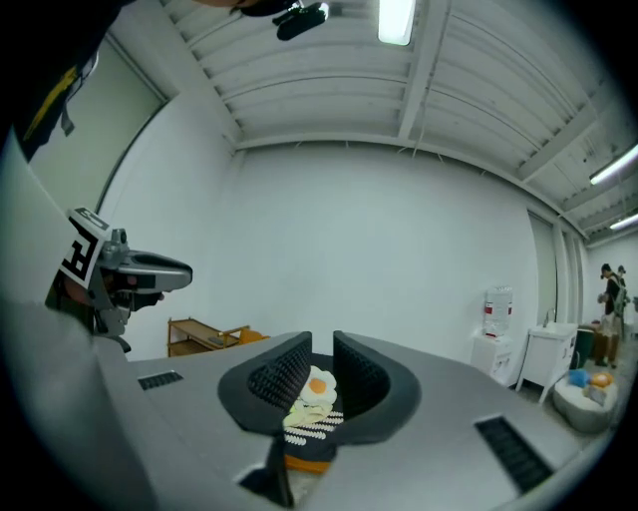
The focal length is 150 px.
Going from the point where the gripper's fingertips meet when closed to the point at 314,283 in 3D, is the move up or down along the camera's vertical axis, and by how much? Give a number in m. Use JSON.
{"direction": "down", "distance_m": 0.178}

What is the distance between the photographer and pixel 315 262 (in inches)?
53.32

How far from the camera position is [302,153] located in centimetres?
171.0

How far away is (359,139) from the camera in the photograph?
1.493 metres

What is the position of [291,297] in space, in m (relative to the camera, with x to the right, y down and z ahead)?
(-0.256, 0.359, 1.310)

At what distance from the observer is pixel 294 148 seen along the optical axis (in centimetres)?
175.7

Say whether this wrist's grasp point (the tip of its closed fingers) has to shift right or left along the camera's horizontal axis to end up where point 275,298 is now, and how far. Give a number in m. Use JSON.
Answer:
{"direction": "left", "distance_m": 0.402}

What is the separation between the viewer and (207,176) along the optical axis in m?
1.433

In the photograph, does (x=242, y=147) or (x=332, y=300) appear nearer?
(x=332, y=300)

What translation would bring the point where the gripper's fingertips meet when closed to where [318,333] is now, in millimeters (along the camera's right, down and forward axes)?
(-8, 594, 1099)

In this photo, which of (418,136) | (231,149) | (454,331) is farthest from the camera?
(231,149)

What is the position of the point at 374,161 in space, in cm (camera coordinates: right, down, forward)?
(62.8, -112.3, 153.1)

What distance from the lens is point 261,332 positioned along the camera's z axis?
127.1cm

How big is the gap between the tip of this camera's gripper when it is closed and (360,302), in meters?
1.209

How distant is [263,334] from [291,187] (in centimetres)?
155.9

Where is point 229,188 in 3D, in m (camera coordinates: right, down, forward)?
(-1.191, -0.916, 1.715)

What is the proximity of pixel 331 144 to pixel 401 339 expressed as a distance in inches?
90.48

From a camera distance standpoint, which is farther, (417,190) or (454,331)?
(417,190)

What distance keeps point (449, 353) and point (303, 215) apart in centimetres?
192.1

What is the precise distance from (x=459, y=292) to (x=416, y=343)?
24.18 inches

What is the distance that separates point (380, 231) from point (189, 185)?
202.6cm

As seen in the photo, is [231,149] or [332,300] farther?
[231,149]

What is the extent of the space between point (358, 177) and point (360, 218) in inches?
20.11

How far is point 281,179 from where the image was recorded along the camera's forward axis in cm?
165.0

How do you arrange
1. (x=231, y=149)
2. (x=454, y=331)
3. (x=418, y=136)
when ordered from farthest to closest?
(x=231, y=149), (x=418, y=136), (x=454, y=331)

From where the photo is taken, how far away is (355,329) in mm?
1172

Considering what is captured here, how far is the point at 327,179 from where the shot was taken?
5.094 feet
